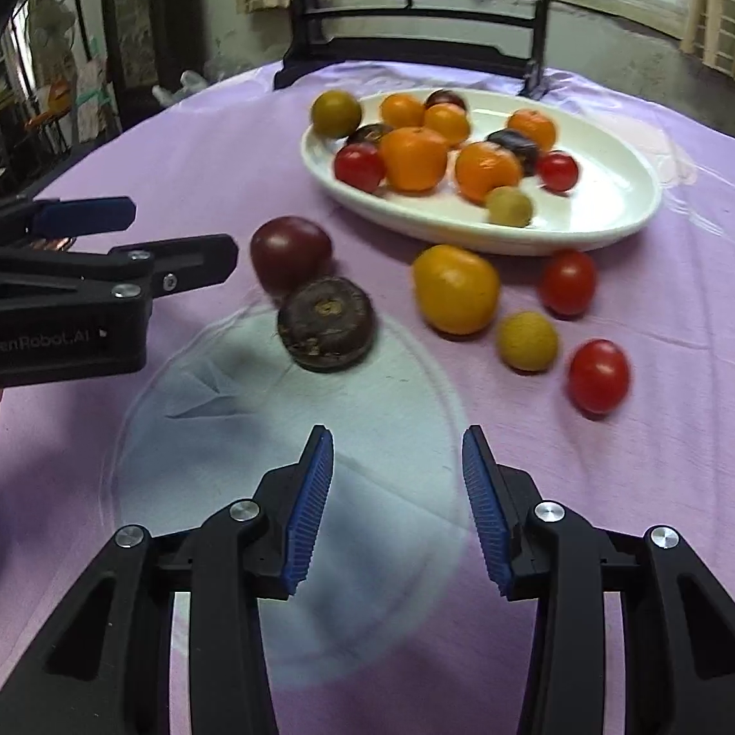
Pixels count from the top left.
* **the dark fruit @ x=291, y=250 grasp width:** 3.8 cm
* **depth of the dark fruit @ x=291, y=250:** 17.2 cm
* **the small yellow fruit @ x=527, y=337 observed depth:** 15.8 cm
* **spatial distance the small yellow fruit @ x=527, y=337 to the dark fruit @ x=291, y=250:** 11.0 cm
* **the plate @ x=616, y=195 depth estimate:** 24.8 cm
